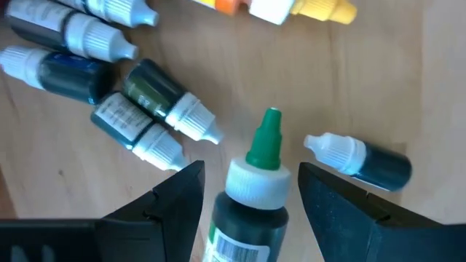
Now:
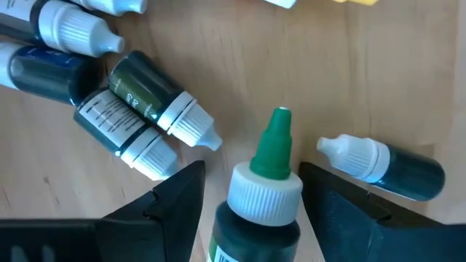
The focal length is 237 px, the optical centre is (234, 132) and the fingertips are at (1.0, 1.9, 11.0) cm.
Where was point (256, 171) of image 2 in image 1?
[251, 162]
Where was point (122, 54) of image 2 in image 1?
[135, 61]
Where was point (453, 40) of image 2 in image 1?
[419, 53]
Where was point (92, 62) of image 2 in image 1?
[108, 68]
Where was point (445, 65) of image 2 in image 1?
[413, 74]
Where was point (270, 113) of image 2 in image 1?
[263, 112]
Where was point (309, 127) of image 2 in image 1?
[297, 127]
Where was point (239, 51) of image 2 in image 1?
[237, 60]
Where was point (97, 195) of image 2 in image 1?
[108, 187]
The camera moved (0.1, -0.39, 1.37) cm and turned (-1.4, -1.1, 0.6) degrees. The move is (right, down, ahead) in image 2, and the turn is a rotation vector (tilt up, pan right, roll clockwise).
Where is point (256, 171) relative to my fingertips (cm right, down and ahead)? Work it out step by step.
Same point in image 1: (251, 162)
Lens distortion: small
Without the rotation = (251, 162) rotated by (1.4, 1.1, -0.6) degrees = (256, 156)
Disparity in y = 156 - 171 = -15 px
Pixels from centre = 156 - 132 = 24 px
Depth = (focal length · move down - pixels from centre · move ahead) / disparity = (237 · (-0.39) - 24 · 1.37) / (-15) = (-92.43 - 32.88) / (-15) = -125.31 / (-15) = 8.4 cm
Right of the camera = (x - centre x) · depth / focal length = (256 - 234) · 8.4 / 237 = 0.8 cm
Down from the camera = (y - centre y) · depth / focal length = (171 - 132) · 8.4 / 237 = 1.4 cm
From the fingertips = (right, down, depth) - fingertips = (0.8, 1.4, 8.4) - (1.0, 1.9, 11.0) = (-0.2, -0.5, -2.6) cm
Between the fingers? maybe
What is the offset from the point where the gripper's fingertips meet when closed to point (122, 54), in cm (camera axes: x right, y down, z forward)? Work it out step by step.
Same point in image 1: (135, 61)
Lens distortion: small
Without the rotation = (135, 61) rotated by (1.4, 1.1, -0.6) degrees = (139, 56)
Disparity in x = 139 - 122 = 17 px
Pixels from centre = 139 - 234 = -95 px
Depth = (focal length · move right - pixels from centre · move ahead) / disparity = (237 · 0.1 - (-95) · 1.37) / 17 = (23.7 - (-130.15)) / 17 = 153.85 / 17 = 9.0 cm
Right of the camera = (x - centre x) · depth / focal length = (122 - 234) · 9.0 / 237 = -4.3 cm
Down from the camera = (y - centre y) · depth / focal length = (54 - 132) · 9.0 / 237 = -3.0 cm
From the fingertips = (right, down, depth) - fingertips = (-4.3, -3.0, 9.0) - (1.0, 1.9, 11.0) = (-5.3, -4.9, -2.0) cm
Between the fingers? no
